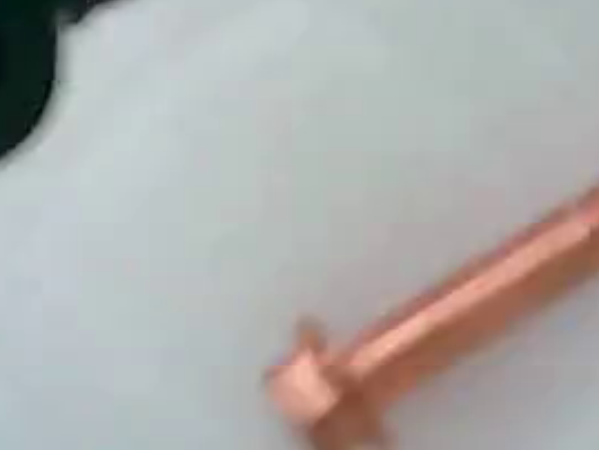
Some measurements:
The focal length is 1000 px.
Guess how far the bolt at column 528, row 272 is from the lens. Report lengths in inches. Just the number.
11.5
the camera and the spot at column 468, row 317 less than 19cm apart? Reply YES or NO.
NO
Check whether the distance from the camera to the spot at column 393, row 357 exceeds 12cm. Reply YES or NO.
YES
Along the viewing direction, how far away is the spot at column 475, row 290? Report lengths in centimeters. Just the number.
29.0
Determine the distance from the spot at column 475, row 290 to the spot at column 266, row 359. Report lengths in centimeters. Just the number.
6.4
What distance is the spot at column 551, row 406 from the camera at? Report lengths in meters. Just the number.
0.292
